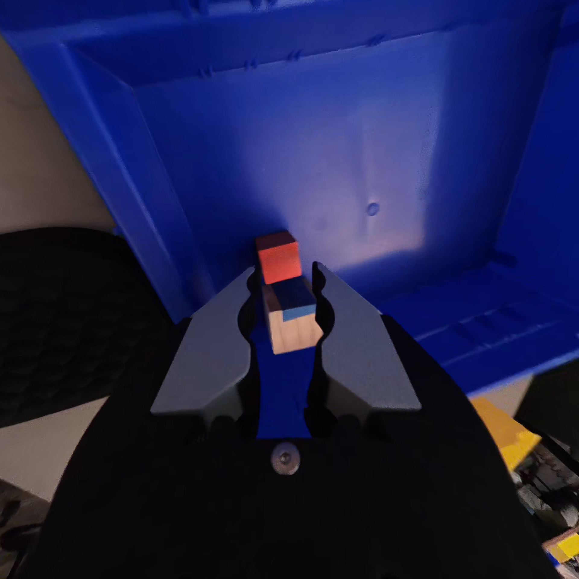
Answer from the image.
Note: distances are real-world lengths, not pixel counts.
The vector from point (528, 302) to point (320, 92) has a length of 233 mm.
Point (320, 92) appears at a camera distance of 140 mm.
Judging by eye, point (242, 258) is 177 mm from the camera.
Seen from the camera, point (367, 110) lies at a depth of 151 mm.
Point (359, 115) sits 151 mm from the camera.
